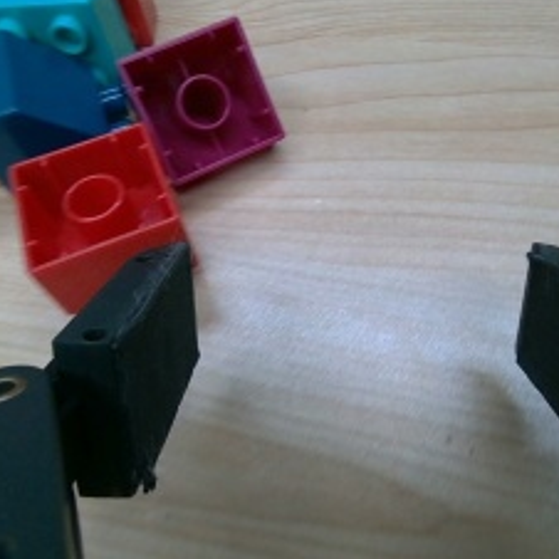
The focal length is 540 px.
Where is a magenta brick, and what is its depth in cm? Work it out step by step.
Position in the image: (196, 90)
Edges: (176, 40), (226, 164)
Span in the image = sqrt((226 - 176)**2 + (164 - 40)**2) = 134 px
Physical span ~ 3.2 cm
Distance from the camera = focal length * physical span / span in the image = 540 * 3.2 / 134 = 12.9 cm
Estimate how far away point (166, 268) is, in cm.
8.7
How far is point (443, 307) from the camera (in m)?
0.12
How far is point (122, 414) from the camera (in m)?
0.07
